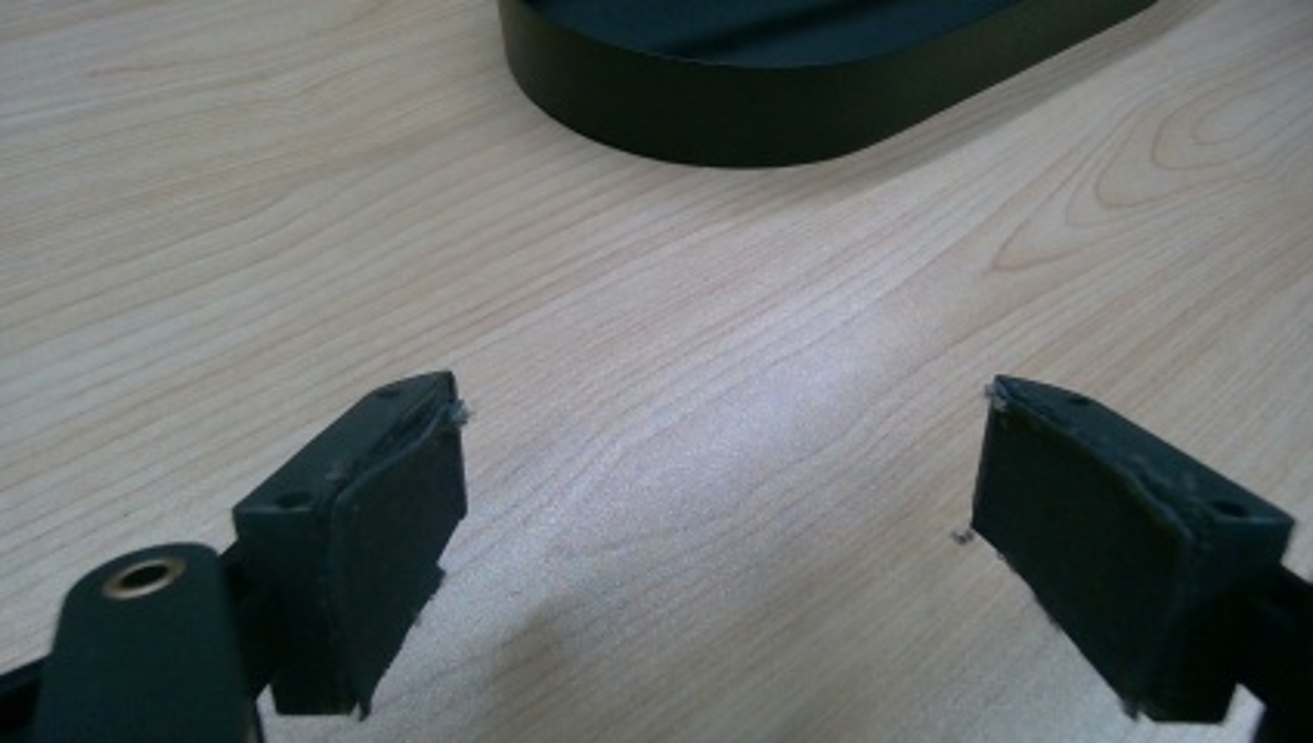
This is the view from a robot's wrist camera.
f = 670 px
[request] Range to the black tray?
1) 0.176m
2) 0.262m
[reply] 1
